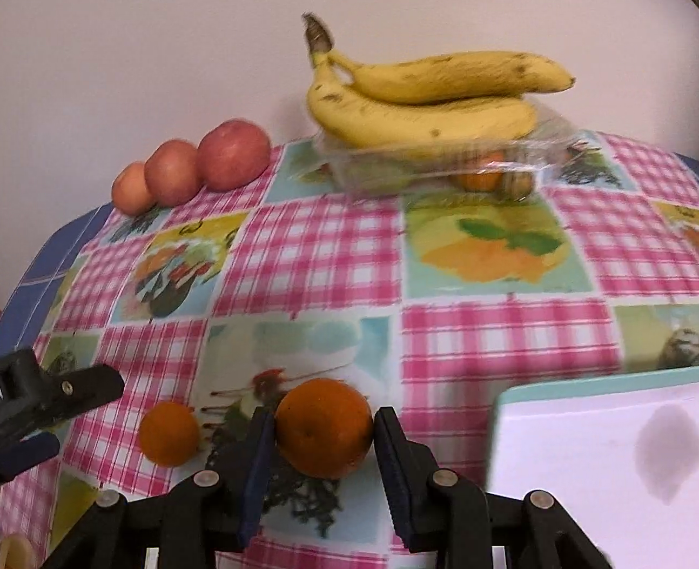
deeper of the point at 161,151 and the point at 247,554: The point at 161,151.
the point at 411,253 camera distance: 20 centimeters.
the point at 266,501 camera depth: 13 centimeters.
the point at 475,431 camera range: 13 centimeters.
